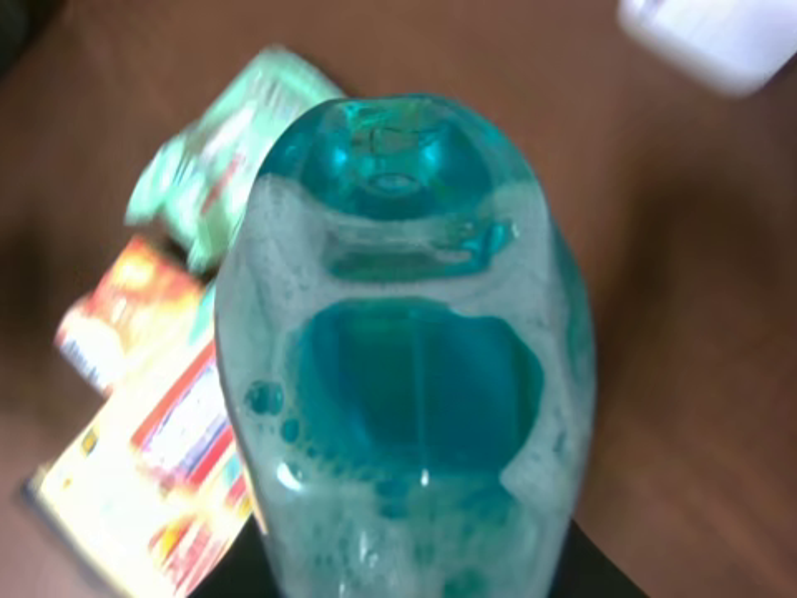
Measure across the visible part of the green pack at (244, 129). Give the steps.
True size ≈ 12.7 cm
Edge pixels: (170, 230), (297, 58)
Size in pixels = √((297 - 170)² + (230 - 58)²) = 214 px
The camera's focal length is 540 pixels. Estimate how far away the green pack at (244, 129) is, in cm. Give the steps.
Depth = focal length · true size / size in pixels = 540 · 12.7 / 214 = 32.0 cm
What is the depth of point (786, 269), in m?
0.265
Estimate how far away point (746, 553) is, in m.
0.249
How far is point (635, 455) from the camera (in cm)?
26.3
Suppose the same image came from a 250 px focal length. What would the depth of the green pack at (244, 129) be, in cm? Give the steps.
Depth = focal length · true size / size in pixels = 250 · 12.7 / 214 = 14.8 cm
